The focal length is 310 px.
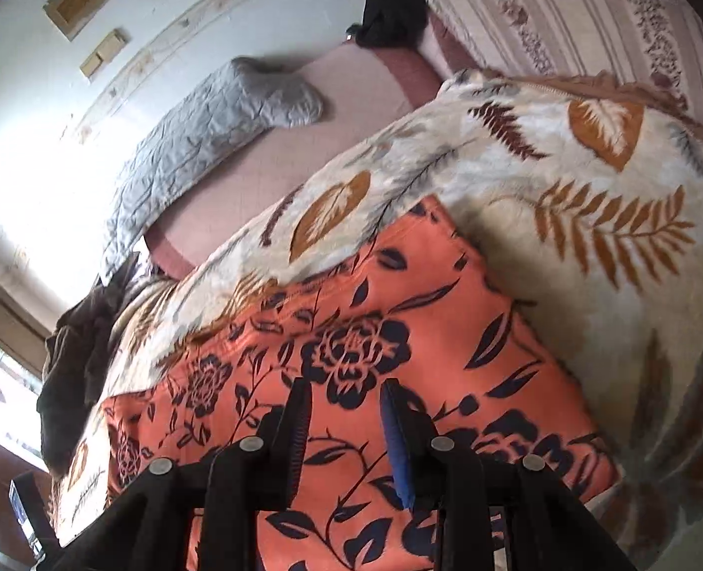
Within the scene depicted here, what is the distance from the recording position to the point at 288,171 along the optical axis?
1.976 ft

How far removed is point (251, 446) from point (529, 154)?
364mm

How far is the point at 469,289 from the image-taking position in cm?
17.1

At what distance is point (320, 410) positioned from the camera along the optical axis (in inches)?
7.27

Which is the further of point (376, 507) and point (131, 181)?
point (131, 181)

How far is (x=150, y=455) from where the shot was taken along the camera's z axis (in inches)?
9.44

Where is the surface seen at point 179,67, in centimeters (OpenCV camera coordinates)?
(-48.4, -64.5, 61.3)

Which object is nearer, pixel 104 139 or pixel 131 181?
pixel 131 181

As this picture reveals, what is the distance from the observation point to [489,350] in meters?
0.139

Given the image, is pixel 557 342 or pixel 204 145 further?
pixel 204 145

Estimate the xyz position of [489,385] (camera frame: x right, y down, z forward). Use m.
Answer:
(0.066, 0.046, 0.129)

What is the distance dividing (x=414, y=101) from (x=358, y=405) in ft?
2.066

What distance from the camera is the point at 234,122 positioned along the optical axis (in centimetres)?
49.1

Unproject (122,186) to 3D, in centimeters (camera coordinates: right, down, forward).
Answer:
(-53.9, -24.7, 54.9)

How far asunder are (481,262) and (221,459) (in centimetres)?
17.8

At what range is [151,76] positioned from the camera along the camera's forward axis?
0.598 meters

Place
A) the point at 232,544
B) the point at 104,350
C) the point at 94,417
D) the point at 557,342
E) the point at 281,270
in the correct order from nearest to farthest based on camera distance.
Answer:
1. the point at 232,544
2. the point at 557,342
3. the point at 281,270
4. the point at 94,417
5. the point at 104,350

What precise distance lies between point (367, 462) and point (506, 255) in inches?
6.77

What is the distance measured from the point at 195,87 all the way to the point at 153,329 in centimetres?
62.0

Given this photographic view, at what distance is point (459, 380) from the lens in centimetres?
14.3

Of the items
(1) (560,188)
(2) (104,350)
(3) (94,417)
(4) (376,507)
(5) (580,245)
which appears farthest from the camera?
(2) (104,350)

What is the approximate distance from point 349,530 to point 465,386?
0.092 m

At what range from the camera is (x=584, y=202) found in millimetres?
197
